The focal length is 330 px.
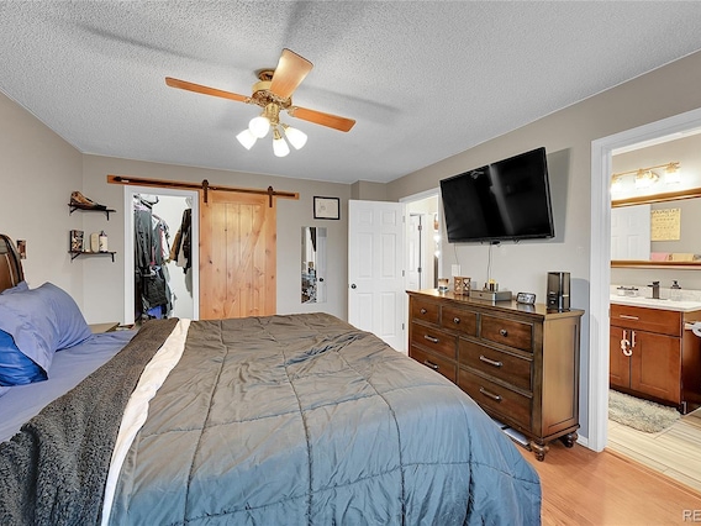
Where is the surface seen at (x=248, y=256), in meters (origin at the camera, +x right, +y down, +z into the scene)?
(-1.33, -0.09, 4.43)

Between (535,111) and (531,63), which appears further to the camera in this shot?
(535,111)

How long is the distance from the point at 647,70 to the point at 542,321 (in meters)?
1.67

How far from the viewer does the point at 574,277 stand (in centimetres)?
238

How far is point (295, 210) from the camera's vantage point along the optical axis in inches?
183

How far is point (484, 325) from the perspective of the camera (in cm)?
251

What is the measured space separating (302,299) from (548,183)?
3.34m

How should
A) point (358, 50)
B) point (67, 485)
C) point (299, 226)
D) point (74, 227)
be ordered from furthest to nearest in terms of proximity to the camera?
point (299, 226) → point (74, 227) → point (358, 50) → point (67, 485)

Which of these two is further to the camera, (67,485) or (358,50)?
(358,50)

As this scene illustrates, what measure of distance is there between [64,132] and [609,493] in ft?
16.2

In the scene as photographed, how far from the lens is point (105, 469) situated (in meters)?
0.86

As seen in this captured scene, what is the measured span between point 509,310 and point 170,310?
5022 millimetres

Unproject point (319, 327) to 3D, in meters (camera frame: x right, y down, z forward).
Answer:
(-0.21, 0.45, 2.31)

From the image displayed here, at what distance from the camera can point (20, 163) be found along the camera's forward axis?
254 centimetres

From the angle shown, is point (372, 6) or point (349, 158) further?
point (349, 158)

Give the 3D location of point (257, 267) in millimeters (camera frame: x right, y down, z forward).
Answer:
(-1232, 59, 4467)

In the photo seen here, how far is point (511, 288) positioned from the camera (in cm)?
291

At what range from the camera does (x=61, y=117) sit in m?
2.78

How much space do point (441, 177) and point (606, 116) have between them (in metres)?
1.76

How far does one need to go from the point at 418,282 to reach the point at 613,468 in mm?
3681

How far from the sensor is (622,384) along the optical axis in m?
3.05

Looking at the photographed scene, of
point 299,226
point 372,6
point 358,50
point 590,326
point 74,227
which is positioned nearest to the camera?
point 372,6

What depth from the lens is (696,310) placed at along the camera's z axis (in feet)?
8.74
